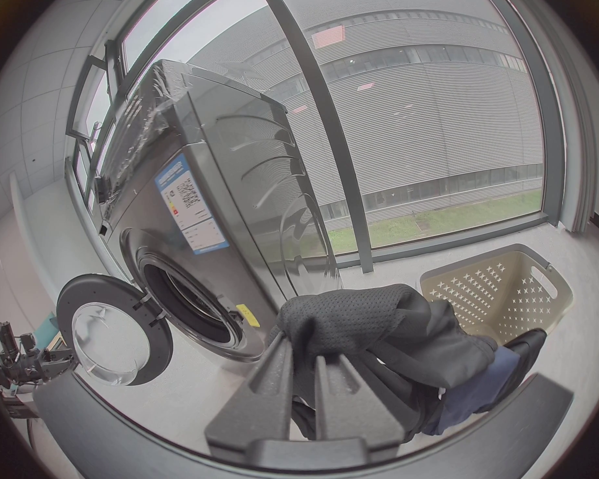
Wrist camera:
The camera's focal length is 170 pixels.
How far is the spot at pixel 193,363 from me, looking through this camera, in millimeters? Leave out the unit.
695
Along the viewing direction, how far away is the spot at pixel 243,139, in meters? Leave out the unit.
0.218
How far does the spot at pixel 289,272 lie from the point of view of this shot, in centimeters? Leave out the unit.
26.9
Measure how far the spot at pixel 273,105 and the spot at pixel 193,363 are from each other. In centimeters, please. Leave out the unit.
117.9
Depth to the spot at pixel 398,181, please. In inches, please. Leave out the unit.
30.8
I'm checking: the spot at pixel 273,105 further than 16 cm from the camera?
Yes.
